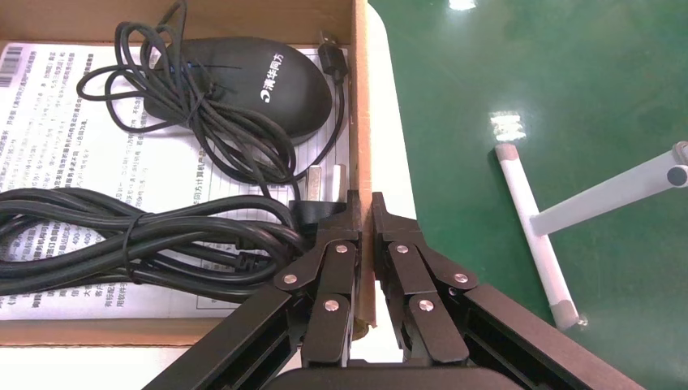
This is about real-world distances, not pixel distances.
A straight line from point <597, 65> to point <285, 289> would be 1.505 m long.
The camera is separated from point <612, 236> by 0.973 m.
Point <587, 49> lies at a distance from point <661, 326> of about 0.908 m.
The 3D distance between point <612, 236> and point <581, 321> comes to 0.262 m.
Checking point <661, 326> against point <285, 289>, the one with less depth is point <285, 289>.
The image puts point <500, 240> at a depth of 0.960 m.
